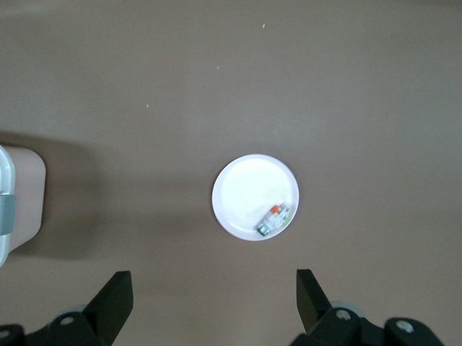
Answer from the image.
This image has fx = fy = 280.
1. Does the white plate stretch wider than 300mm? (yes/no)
no
